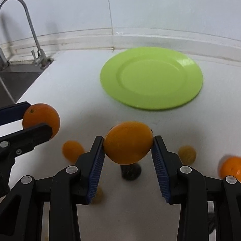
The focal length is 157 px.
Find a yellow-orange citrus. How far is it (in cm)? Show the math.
Position in the image: (128, 143)
Opposite edges: (106, 154), (151, 131)
Apparent size = sqrt((151 - 106)**2 + (154 - 131)**2) = 51 px
Real size ~ 3.6 cm
Depth = focal length * real size / apparent size = 157 * 3.6 / 51 = 11.1 cm
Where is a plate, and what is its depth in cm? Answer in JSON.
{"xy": [151, 85], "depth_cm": 31.9}
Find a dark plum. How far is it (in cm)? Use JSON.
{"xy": [131, 171], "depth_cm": 17.8}
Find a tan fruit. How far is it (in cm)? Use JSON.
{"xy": [187, 153], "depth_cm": 18.8}
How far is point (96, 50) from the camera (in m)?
0.467
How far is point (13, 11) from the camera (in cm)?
42.5
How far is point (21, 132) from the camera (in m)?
0.100
